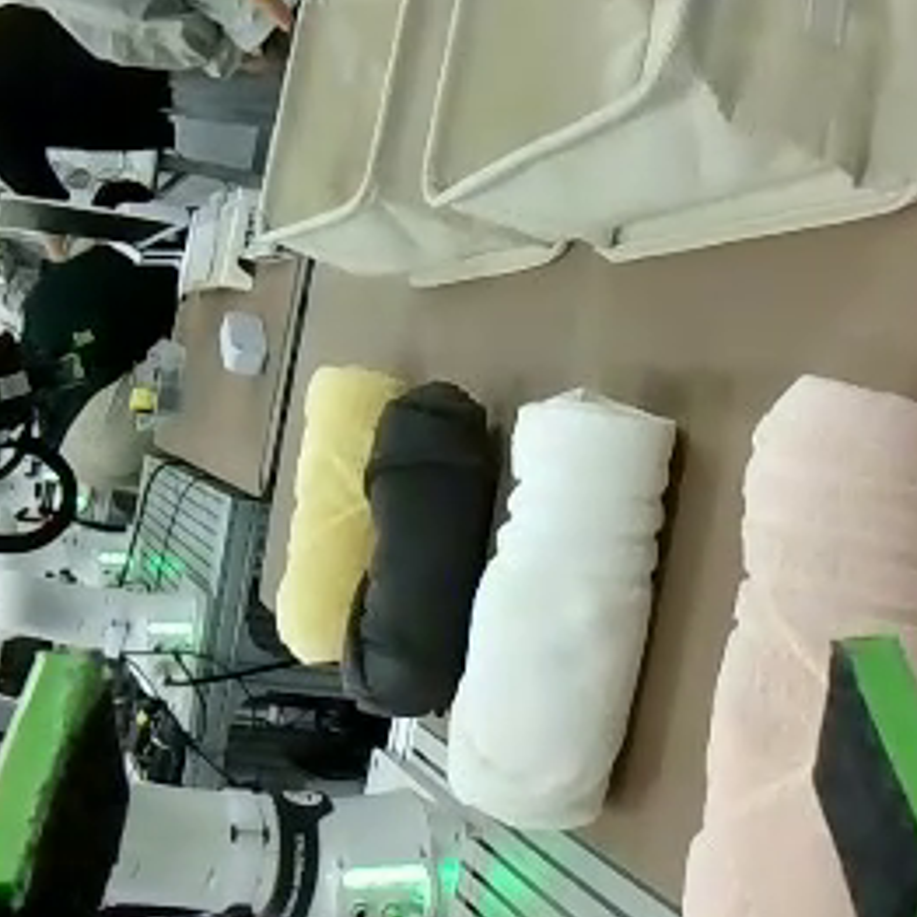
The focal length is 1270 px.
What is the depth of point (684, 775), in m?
0.57
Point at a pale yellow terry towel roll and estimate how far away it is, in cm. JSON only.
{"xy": [327, 526], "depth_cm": 93.9}
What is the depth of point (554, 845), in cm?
92.5
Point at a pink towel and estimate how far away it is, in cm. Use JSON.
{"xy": [855, 467], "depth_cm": 42.7}
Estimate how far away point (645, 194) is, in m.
0.56
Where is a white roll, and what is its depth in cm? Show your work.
Pixel: (558, 617)
Opposite edges: (516, 822), (607, 401)
Size in pixels = sqrt((607 - 516)^2 + (822 - 401)^2) = 431 px
Actual size ≈ 20.9 cm
Distance from the camera = focal length * actual size / size in pixels = 1270 * 20.9 / 431 = 61.6 cm
